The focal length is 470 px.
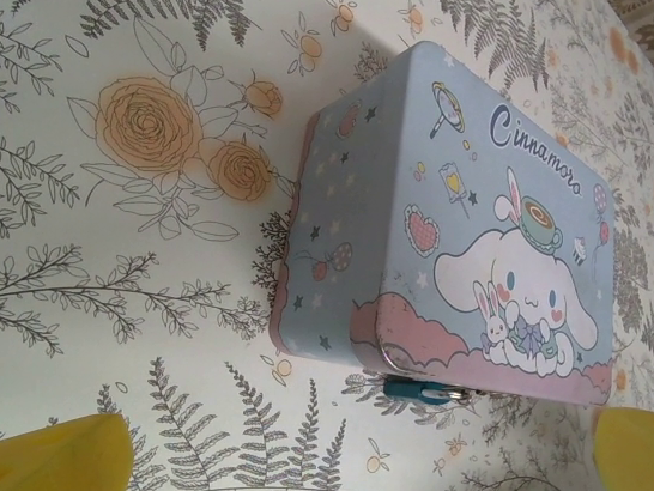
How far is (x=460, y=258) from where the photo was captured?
0.18 meters

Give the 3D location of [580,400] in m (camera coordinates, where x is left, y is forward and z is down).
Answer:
(-0.124, 0.218, 0.076)

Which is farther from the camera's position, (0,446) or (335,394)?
(335,394)

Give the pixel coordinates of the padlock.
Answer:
(424, 389)

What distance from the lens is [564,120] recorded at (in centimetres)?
40.4

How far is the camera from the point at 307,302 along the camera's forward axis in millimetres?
188

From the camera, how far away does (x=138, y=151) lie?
187 mm

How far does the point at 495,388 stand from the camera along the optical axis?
0.18 meters

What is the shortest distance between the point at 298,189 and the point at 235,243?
0.04 m

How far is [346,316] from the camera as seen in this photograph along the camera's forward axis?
161 mm

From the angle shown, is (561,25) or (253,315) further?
(561,25)

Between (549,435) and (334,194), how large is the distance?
26.2cm

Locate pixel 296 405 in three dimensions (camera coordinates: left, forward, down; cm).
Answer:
(1.4, 21.1, 7.3)

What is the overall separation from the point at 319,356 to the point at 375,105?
0.10 m

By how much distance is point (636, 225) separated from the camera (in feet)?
1.55

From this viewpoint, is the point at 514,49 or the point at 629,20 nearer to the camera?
the point at 514,49

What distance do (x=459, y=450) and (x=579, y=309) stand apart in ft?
0.36

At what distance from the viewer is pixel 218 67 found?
0.21 meters
